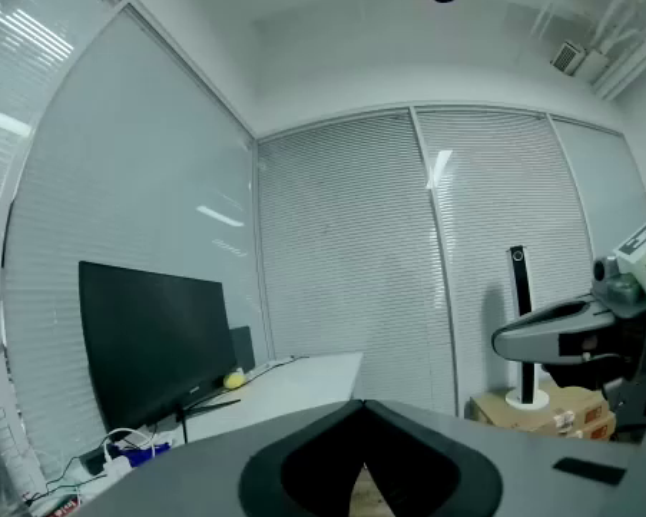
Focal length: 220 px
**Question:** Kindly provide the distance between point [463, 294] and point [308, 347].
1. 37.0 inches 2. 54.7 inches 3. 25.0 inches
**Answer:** 1

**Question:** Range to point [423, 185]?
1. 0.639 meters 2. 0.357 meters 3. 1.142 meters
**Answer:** 3

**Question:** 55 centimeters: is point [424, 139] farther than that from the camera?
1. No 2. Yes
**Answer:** 2

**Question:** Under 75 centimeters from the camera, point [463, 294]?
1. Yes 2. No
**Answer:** 2

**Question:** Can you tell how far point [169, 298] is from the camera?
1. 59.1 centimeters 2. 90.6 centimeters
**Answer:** 1

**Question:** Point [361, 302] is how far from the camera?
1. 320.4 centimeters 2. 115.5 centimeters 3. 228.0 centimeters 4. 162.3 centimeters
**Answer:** 2

